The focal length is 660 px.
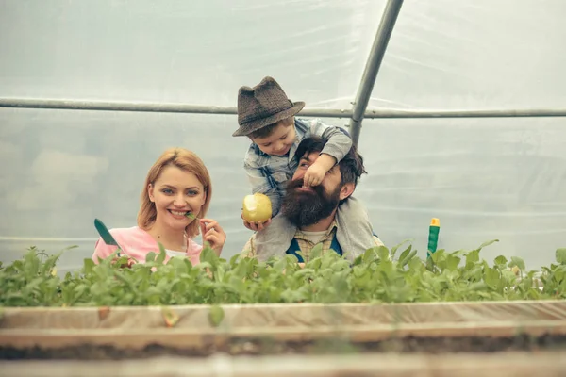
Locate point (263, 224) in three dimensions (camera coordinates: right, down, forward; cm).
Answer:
(-9, 17, 310)

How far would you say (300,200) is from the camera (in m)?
3.18

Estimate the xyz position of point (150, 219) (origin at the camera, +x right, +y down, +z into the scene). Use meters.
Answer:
(-0.64, 0.15, 3.19)

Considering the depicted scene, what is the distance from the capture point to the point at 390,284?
1819 mm

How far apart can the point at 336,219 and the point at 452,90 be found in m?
1.86

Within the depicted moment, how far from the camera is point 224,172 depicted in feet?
15.2

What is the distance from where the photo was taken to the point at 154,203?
322 cm

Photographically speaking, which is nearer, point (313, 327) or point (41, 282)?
point (313, 327)

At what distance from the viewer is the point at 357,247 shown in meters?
3.20

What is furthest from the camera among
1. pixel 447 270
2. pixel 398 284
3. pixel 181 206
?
pixel 181 206

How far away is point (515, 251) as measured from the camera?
496 cm

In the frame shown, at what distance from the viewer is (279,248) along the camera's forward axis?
10.5 feet

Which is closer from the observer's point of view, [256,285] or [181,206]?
[256,285]

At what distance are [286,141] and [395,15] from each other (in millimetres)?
1313

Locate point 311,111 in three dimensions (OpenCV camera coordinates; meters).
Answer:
(0.19, -0.51, 4.43)

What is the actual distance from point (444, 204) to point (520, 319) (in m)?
3.21

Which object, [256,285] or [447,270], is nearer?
[256,285]

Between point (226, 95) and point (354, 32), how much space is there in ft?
3.12

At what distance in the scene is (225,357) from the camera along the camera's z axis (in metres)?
1.28

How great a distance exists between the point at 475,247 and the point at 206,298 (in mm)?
3541

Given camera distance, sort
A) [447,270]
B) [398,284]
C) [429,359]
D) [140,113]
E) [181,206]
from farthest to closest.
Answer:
[140,113]
[181,206]
[447,270]
[398,284]
[429,359]

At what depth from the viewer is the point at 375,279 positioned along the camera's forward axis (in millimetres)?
1833

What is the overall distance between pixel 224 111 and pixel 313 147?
4.29 feet
